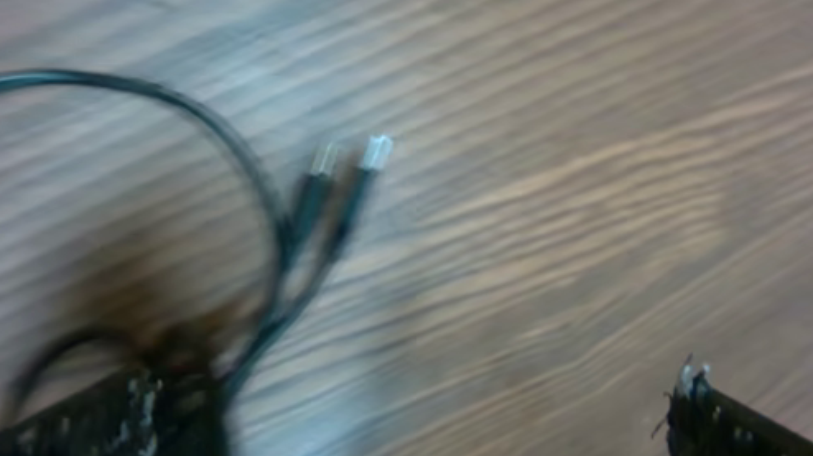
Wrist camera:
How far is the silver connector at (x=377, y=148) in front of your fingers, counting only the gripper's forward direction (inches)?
5.5

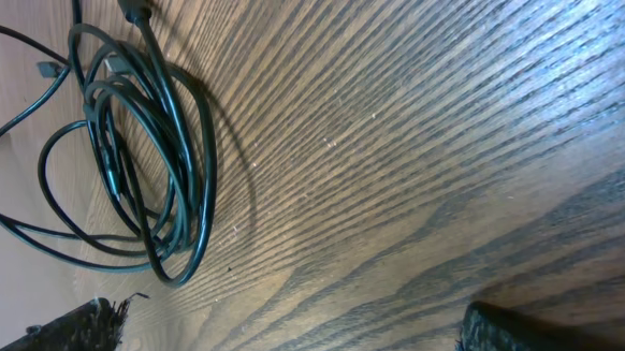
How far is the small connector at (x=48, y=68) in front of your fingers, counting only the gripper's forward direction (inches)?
11.0

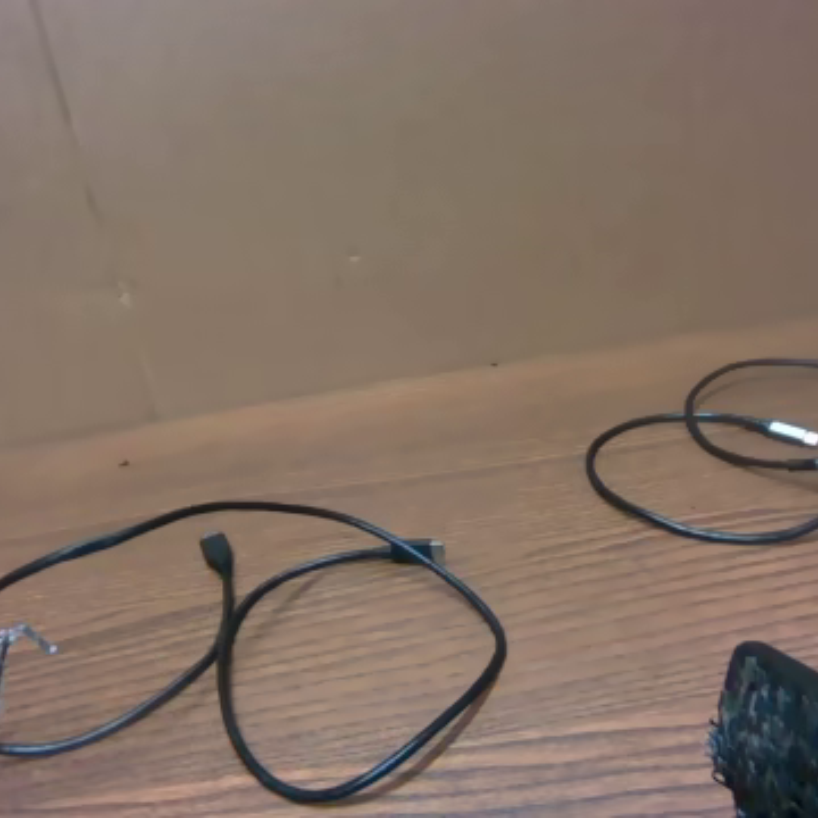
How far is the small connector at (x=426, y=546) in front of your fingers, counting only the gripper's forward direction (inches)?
10.6

